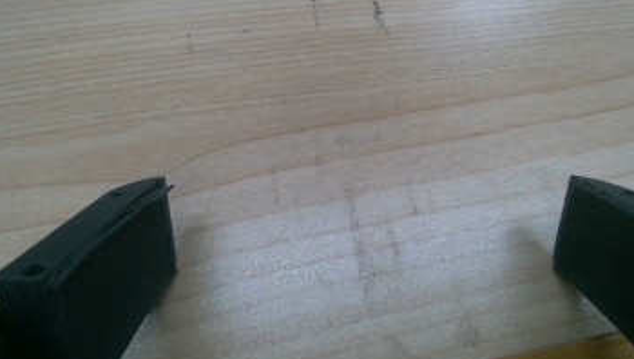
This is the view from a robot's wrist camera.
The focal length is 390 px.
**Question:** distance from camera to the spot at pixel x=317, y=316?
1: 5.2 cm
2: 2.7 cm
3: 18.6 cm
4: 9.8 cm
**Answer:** 4: 9.8 cm

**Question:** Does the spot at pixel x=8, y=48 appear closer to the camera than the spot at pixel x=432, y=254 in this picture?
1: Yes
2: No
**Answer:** 2: No

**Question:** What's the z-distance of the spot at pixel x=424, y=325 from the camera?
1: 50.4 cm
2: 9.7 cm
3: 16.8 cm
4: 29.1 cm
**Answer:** 2: 9.7 cm

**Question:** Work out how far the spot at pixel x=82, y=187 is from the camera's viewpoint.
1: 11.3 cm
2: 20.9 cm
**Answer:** 1: 11.3 cm

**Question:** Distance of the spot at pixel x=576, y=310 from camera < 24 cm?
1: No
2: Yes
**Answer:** 2: Yes

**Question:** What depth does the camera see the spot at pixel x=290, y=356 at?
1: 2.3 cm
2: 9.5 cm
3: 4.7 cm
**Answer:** 2: 9.5 cm

